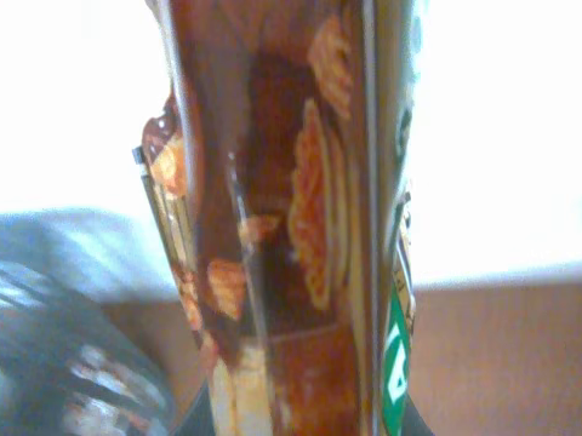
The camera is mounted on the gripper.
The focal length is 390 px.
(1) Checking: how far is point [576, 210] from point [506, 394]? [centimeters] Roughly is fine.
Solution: approx. 21 cm
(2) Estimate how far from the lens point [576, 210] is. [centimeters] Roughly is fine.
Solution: approx. 35 cm
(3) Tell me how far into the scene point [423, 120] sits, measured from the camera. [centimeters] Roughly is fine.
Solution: approx. 29 cm
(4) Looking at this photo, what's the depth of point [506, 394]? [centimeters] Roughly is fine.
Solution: approx. 42 cm
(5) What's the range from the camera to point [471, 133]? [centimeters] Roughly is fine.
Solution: approx. 30 cm
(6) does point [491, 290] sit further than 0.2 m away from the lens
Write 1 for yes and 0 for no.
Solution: 1
